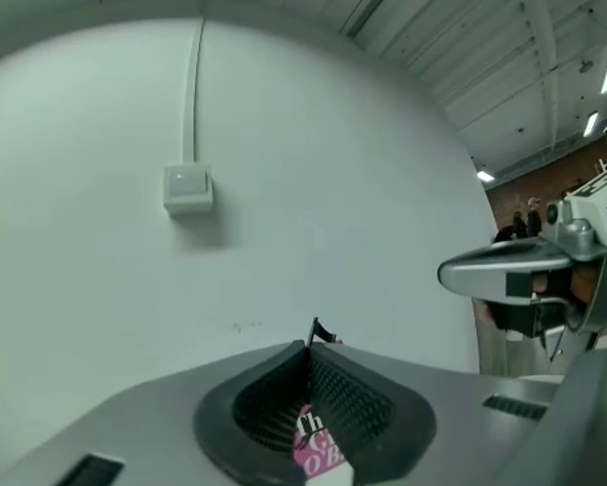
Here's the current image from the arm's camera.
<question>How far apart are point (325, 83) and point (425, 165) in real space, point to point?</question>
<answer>22.7 inches.</answer>
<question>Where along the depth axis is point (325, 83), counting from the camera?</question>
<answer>25.3 inches.</answer>
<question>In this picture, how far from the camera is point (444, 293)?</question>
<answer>25.3 inches.</answer>
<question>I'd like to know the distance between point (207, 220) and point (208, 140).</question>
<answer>7.6 inches.</answer>
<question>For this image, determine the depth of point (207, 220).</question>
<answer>14.1 inches.</answer>
